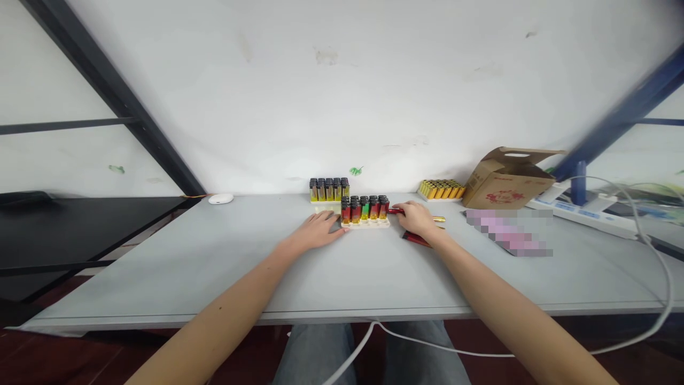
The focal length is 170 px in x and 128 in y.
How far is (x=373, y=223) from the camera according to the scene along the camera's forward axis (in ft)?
1.377

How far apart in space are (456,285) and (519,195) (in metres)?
0.365

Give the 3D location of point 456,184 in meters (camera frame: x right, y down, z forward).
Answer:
(0.338, -0.033, 0.516)

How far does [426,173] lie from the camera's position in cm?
54.2

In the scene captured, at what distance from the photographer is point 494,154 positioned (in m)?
0.443

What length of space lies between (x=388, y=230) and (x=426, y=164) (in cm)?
29.8

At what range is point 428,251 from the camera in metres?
0.345

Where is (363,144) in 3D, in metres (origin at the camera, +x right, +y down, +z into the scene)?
(0.049, -0.175, 0.460)

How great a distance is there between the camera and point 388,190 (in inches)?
23.44

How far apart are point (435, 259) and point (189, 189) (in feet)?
2.343

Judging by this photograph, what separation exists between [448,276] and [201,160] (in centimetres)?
69.5

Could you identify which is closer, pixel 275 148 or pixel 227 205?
pixel 275 148

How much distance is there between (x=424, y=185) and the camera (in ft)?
1.778

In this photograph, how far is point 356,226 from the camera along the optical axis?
1.343 feet

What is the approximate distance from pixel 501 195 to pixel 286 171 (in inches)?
23.53

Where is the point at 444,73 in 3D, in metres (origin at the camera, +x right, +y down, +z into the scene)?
(0.205, -0.326, 0.352)

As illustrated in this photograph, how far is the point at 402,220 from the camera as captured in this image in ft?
1.311

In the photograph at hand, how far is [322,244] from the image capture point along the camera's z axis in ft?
1.120

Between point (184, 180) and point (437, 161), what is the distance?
2.481 ft
